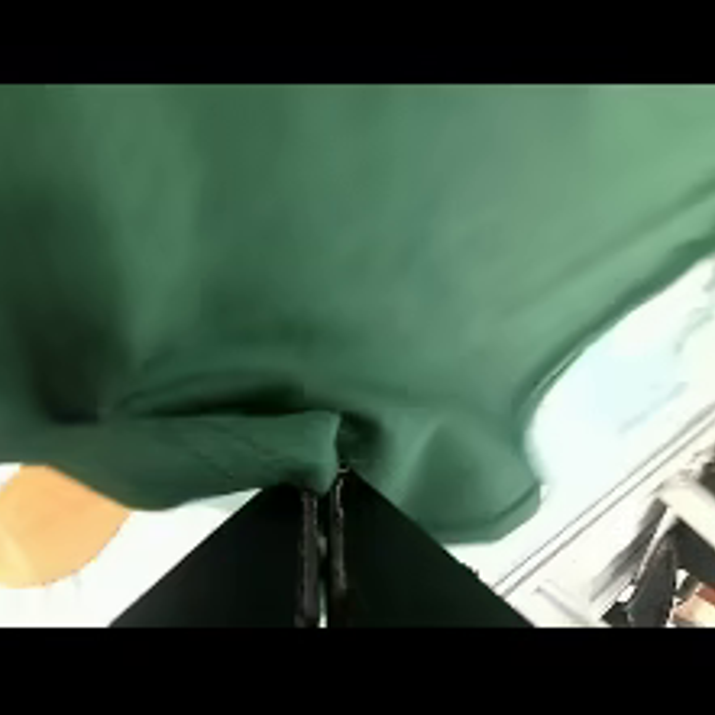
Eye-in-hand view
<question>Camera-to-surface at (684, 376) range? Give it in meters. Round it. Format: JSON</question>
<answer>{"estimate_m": 0.49}</answer>
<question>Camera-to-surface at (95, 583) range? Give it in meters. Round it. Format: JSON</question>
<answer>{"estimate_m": 0.19}</answer>
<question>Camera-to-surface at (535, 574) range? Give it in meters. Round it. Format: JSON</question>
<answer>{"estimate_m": 0.46}</answer>
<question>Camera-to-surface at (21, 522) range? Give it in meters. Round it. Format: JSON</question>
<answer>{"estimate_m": 0.17}</answer>
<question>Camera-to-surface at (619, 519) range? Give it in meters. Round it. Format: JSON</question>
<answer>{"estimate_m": 0.54}</answer>
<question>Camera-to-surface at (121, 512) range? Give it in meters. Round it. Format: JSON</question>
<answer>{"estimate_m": 0.19}</answer>
